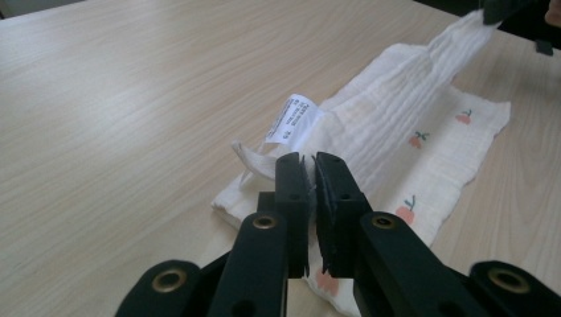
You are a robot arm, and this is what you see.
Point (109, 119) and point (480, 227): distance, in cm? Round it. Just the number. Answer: 30
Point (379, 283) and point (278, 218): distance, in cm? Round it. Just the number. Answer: 3
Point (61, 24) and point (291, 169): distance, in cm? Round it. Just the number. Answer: 38
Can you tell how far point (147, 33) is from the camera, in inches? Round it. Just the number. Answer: 13
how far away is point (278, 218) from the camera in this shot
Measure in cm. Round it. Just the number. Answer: 7
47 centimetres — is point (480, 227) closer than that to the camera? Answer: yes
